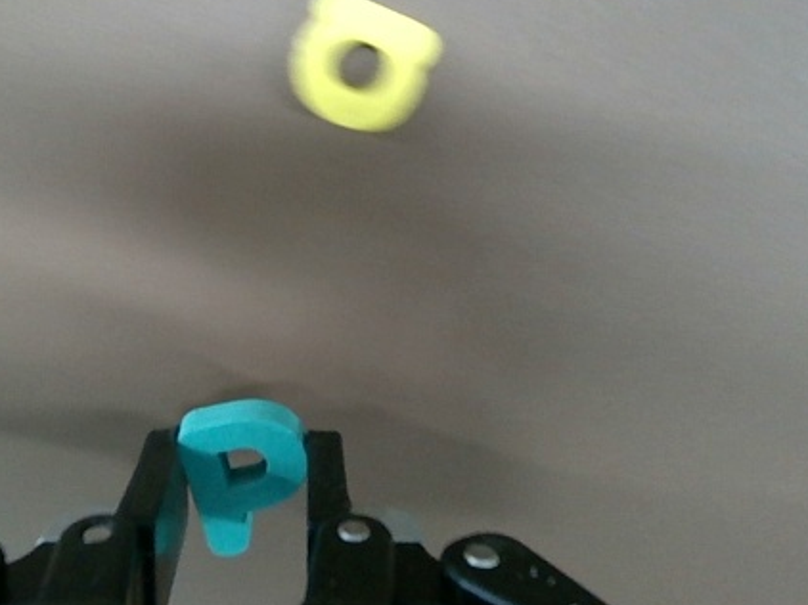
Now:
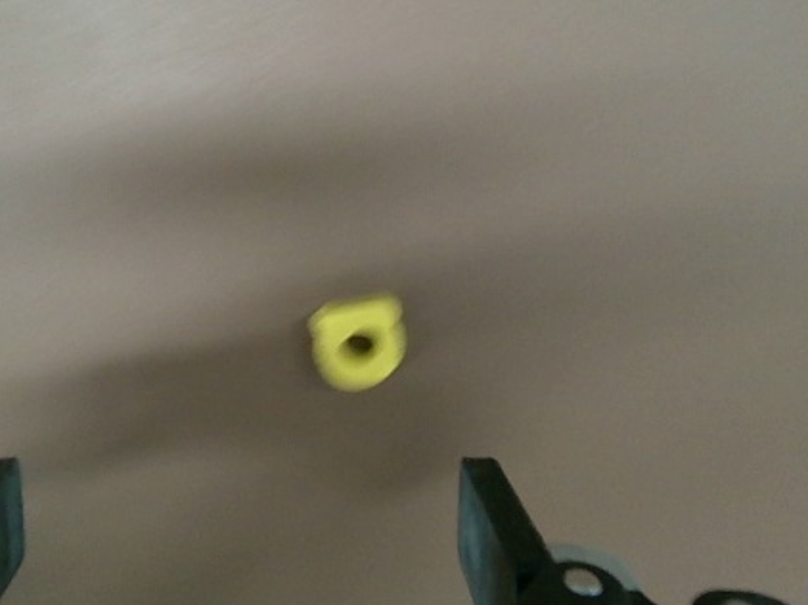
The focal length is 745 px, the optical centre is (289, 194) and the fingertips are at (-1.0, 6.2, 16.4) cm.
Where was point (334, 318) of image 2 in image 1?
[340, 2]
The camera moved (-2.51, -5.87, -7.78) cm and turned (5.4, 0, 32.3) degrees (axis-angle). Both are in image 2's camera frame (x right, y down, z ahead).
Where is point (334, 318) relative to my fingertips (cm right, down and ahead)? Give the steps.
In image 1: (340, 2)
Lens distortion: small
Without the rotation = (340, 2) rotated by (-5.4, 0, -32.3) degrees = (250, 74)
Shift in y = 74 − 318 = -244 px
Pixels from centre = 74 − 194 = -120 px
Depth = (focal length × move down − pixels from centre × move ahead) / shift = (745 × (-5.87) − (-120) × (-7.78)) / (-244) = (-4373.15 − 933.6) / (-244) = -5306.75 / (-244) = 21.7 cm
Right of the camera = (x − centre x) × depth / focal length = (334 − 289) × 21.7 / 745 = 1.3 cm
Down from the camera = (y − centre y) × depth / focal length = (318 − 194) × 21.7 / 745 = 3.6 cm
Offset = (right, down, depth) − fingertips = (1.3, 3.6, 21.7) − (-1.0, 6.2, 16.4) = (2.3, -2.6, 5.3) cm
If I closed now, would that point be between the fingertips? no
